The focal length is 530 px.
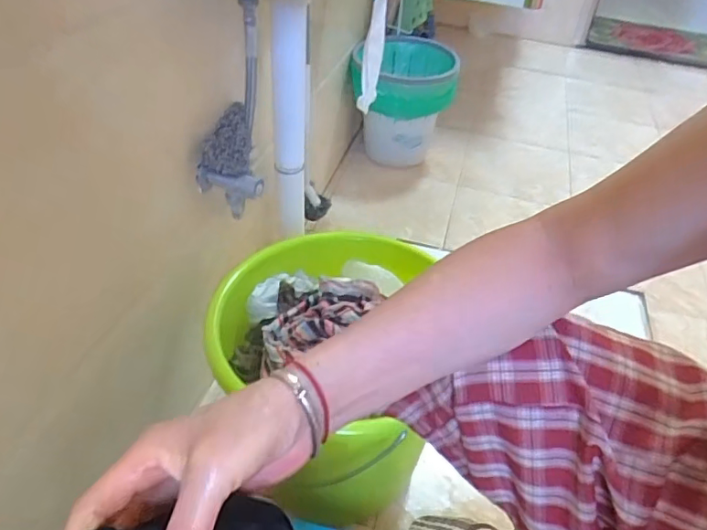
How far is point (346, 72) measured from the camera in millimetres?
1282

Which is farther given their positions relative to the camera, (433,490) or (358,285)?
(433,490)

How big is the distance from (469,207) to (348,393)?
3.467ft

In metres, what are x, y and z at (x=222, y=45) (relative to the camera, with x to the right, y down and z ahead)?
(-0.154, -0.262, 0.635)

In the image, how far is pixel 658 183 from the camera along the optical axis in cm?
28.5

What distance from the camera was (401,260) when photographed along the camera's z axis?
737 mm

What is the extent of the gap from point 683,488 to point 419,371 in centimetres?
22.6

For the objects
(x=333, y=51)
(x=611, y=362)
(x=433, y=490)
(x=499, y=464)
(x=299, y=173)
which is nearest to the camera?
(x=611, y=362)

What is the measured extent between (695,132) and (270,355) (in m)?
0.442

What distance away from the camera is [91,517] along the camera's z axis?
259mm

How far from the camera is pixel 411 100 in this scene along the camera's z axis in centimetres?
123.3

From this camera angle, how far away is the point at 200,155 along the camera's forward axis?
0.701m

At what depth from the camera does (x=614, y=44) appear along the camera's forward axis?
7.195 feet

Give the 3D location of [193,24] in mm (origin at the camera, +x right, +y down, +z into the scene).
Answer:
(-180, -273, 606)

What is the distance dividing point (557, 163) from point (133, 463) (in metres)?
1.373

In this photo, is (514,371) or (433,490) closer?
(514,371)

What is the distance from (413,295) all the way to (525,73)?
1.875 metres

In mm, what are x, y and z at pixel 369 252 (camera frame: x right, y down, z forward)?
(24, -18, 739)

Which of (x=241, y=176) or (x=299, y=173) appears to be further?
(x=299, y=173)

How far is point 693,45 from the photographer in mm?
2252

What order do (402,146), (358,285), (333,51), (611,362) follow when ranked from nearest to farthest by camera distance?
(611,362), (358,285), (333,51), (402,146)

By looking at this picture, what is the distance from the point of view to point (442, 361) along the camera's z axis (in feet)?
1.123

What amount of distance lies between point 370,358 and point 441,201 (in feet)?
3.483
